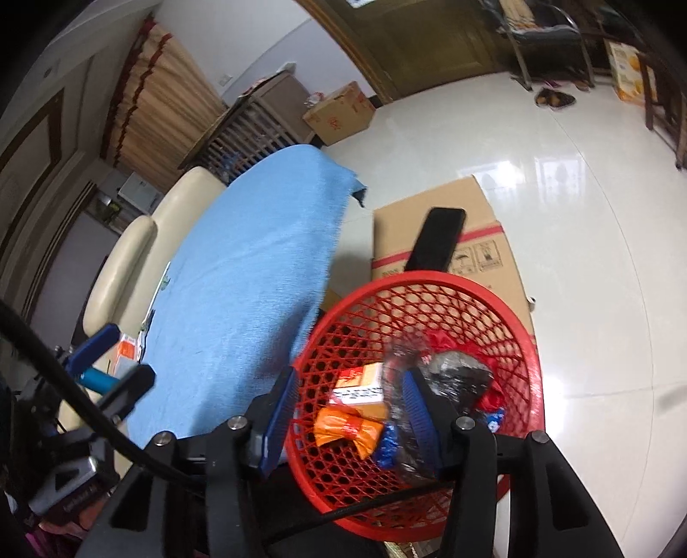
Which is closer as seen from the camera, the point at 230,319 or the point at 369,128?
the point at 230,319

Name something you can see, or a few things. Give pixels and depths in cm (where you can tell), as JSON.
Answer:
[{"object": "white tiled floor", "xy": [579, 180]}, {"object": "cardboard box", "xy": [409, 222], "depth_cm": 45.7}, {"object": "blue-clothed table", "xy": [258, 274], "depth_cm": 31.5}, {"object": "red mesh basket", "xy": [510, 318]}, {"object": "black plastic bag", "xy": [459, 373]}, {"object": "orange wrapper", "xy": [347, 429]}]

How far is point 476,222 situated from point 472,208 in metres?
0.034

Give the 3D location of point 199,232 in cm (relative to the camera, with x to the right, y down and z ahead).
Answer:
(-45.9, -21.6, 70.5)

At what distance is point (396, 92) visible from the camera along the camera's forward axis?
6.029 ft

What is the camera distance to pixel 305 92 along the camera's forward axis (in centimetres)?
186.1

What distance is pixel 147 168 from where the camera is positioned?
2934 millimetres

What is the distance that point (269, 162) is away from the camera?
1.939 ft

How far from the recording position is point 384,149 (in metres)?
1.550

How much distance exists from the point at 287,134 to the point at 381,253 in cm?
196.2

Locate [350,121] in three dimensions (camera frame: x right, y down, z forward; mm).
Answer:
(23, -1513, 1835)

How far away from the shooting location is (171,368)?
15.01 inches

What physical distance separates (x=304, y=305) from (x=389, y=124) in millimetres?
2062

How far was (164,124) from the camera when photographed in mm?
2216

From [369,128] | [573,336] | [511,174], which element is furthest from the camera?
[369,128]

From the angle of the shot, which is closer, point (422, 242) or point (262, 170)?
point (422, 242)

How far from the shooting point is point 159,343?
505 millimetres
